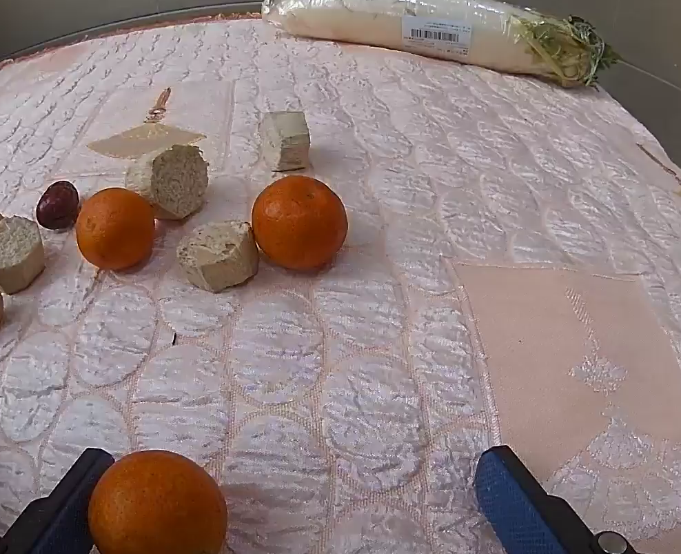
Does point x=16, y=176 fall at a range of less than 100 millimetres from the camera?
no
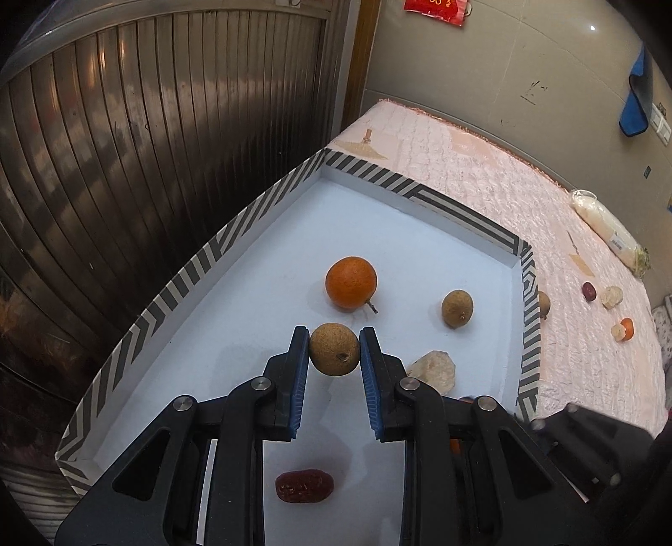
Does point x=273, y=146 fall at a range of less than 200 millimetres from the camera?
no
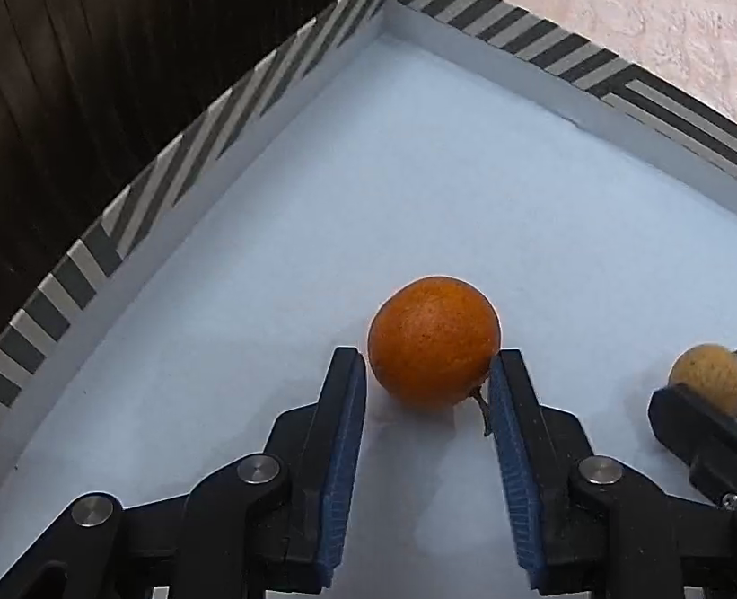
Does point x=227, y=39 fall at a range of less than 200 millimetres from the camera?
no
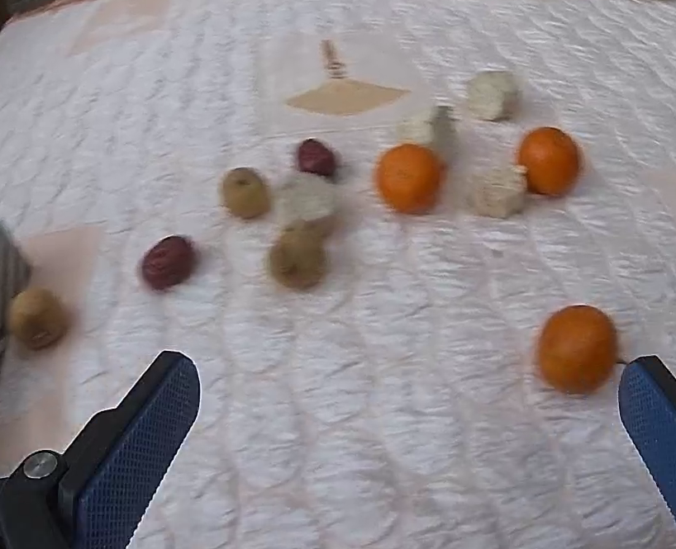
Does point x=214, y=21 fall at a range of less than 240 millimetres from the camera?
no
